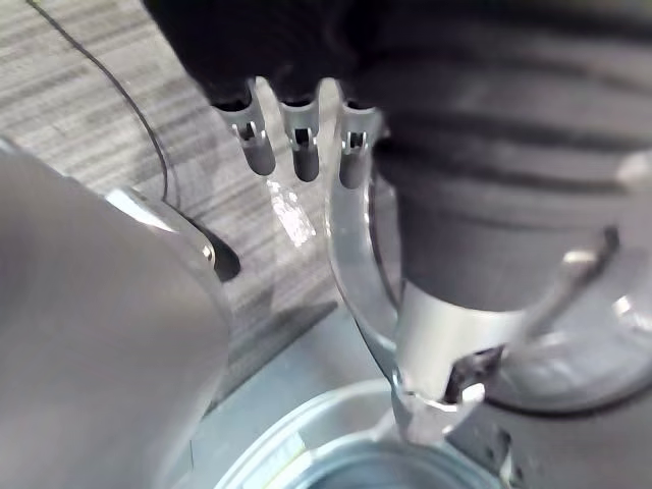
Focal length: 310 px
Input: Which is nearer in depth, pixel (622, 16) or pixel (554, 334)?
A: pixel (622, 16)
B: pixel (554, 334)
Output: A: pixel (622, 16)
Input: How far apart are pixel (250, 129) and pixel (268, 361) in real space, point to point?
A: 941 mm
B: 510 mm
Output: B: 510 mm
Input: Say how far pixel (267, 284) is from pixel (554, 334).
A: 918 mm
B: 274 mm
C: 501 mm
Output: C: 501 mm
